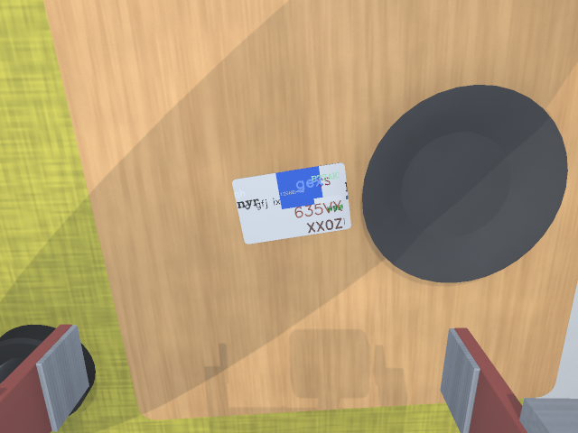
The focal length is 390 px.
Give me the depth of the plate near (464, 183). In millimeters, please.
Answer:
299
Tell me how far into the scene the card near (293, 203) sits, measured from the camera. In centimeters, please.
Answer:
30
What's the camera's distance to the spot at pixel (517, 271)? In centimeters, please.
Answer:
33
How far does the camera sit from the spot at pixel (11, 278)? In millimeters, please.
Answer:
323
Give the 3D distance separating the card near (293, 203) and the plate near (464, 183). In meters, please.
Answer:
0.13
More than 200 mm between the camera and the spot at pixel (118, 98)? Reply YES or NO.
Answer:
YES
